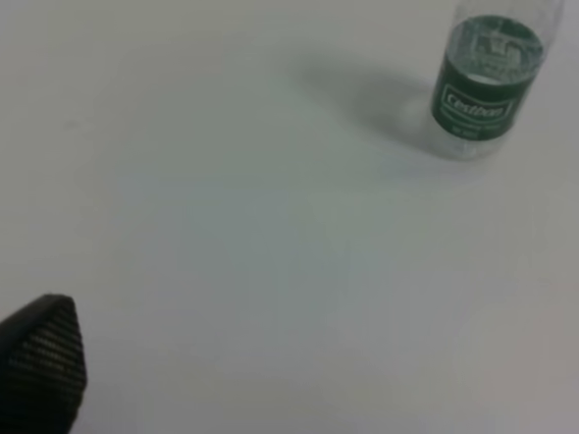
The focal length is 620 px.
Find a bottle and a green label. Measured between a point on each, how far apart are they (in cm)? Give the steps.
Bottle: at (507, 20), depth ≈ 33.8 cm
Green label: at (493, 59), depth ≈ 35.3 cm
Offset across the image ≈ 1.8 cm
Depth offset = 35.3 − 33.8 = 1.5 cm
Total distance = √(offset across the image² + depth offset²) = √(1.8² + 1.5²) = 2.3 cm
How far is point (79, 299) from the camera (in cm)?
35.8
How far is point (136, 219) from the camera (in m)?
0.393
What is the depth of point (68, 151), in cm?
42.6
